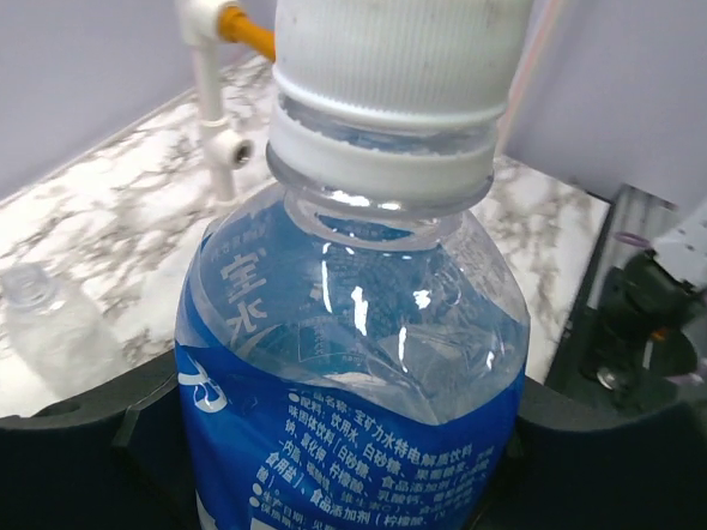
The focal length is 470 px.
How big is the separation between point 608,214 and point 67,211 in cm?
81.7

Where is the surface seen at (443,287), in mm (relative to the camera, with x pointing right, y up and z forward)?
(14, -3, 74)

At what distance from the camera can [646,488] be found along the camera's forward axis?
0.099 ft

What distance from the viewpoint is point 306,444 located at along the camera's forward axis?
0.06 m

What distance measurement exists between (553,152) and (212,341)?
87.2cm

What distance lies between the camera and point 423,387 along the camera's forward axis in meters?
0.07

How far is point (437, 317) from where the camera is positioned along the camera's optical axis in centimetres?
7.1

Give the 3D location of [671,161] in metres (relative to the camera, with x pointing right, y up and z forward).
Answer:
(0.506, 0.165, 0.736)

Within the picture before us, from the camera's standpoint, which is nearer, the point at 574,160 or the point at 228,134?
the point at 228,134

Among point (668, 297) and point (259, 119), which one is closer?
point (668, 297)

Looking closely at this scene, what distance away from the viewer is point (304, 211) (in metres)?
0.07

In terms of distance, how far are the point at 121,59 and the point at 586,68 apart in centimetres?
70.7

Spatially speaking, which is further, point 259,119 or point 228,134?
point 259,119

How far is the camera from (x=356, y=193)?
66mm

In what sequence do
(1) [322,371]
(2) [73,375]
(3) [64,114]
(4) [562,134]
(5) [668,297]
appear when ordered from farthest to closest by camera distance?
1. (4) [562,134]
2. (3) [64,114]
3. (5) [668,297]
4. (2) [73,375]
5. (1) [322,371]

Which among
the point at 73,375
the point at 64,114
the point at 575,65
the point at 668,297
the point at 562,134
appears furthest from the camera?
the point at 562,134

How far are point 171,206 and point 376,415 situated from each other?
655mm

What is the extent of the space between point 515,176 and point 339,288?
31.08 inches

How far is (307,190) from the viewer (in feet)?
0.22

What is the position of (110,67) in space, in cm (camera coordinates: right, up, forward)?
(-35.9, 29.2, 68.8)

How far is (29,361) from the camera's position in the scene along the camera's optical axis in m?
0.36

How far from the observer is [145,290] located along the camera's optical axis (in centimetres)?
56.9

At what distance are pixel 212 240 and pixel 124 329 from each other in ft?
1.69
